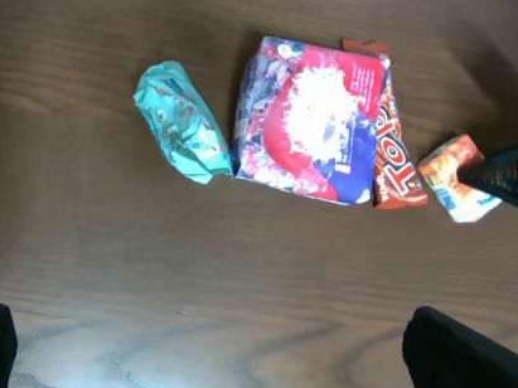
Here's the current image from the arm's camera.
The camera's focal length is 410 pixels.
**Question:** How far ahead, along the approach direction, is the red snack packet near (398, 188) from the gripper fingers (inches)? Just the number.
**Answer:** 11.0

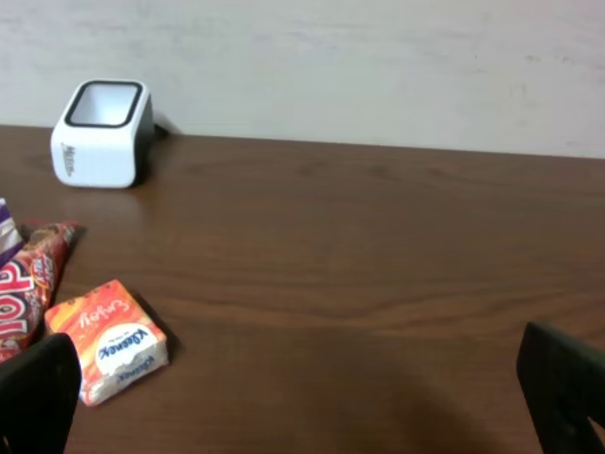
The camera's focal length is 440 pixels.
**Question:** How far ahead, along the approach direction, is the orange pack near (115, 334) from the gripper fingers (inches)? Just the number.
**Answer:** 5.4

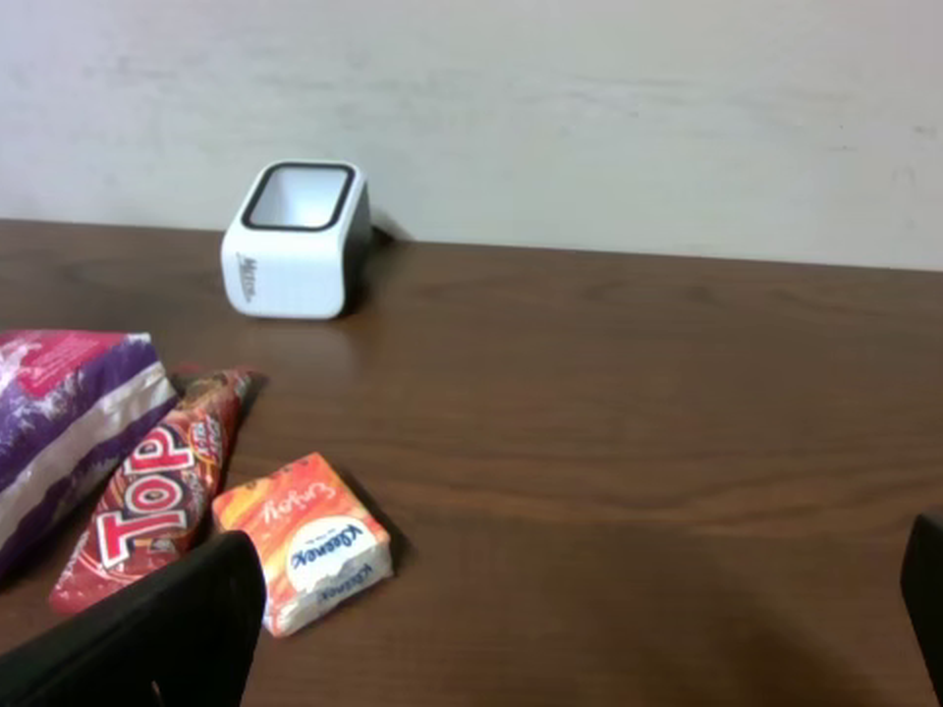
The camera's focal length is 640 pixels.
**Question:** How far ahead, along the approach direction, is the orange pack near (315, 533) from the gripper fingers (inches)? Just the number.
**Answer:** 5.4

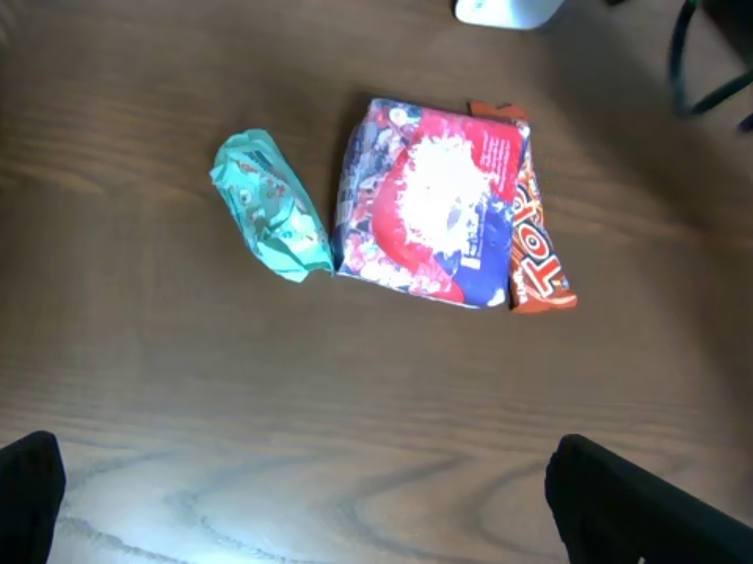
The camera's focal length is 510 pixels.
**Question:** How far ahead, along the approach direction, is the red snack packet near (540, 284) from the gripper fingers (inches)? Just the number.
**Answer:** 11.0

